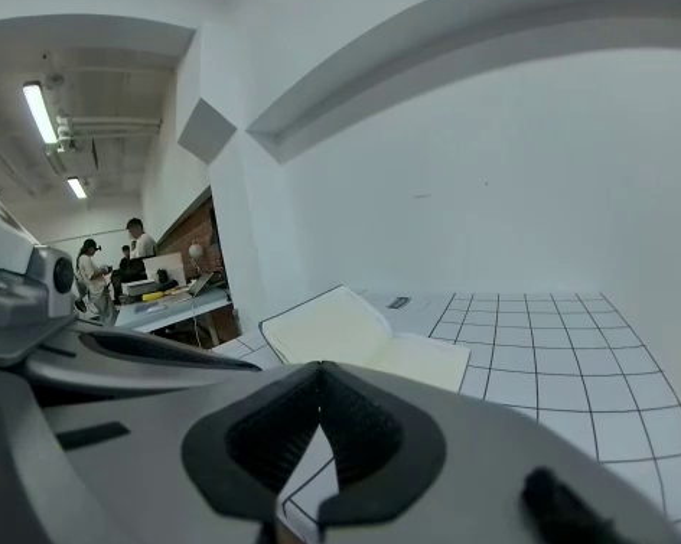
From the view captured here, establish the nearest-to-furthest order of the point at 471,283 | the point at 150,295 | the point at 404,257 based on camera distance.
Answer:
1. the point at 471,283
2. the point at 404,257
3. the point at 150,295

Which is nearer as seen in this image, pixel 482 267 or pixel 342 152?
pixel 482 267

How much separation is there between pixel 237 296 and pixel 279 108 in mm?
881

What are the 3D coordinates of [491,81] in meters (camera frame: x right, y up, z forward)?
(0.392, 0.463, 0.377)

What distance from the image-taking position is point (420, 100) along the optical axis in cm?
49.9

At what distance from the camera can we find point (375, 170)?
647mm

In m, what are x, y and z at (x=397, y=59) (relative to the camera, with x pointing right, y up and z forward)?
(0.189, 0.634, 0.486)

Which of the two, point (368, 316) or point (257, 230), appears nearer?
point (368, 316)

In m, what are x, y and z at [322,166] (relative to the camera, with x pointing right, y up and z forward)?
(-0.063, 0.396, 0.763)

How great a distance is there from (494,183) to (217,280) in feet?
5.367

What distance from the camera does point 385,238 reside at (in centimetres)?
68.7

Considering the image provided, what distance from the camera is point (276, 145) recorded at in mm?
872

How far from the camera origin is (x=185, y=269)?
7.192 feet

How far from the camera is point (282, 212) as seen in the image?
0.902m

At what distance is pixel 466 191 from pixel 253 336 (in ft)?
2.166

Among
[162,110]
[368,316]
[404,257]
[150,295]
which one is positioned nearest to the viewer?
[368,316]

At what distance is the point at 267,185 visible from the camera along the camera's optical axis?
848 mm

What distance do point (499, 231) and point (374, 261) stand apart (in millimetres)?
385

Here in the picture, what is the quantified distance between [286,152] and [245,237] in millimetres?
418

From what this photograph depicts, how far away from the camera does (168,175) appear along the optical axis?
1.880 meters

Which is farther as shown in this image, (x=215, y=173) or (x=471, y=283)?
(x=215, y=173)

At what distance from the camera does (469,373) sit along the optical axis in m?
0.286
